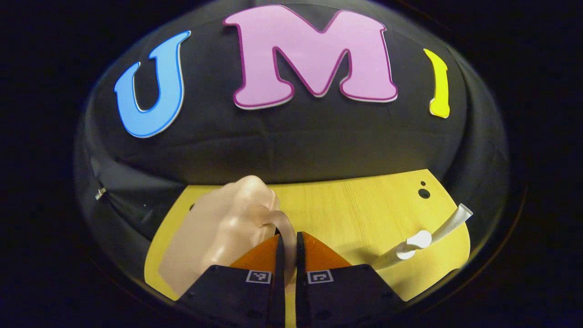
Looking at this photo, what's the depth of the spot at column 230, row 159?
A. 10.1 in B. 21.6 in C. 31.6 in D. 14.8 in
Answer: D
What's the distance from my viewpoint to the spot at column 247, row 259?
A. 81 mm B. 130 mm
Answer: A
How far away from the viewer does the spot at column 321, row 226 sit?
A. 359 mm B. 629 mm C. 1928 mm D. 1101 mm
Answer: A
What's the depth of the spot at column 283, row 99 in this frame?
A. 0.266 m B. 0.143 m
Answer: A
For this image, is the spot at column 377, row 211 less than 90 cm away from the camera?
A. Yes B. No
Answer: A
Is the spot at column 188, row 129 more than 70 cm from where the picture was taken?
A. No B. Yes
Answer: A
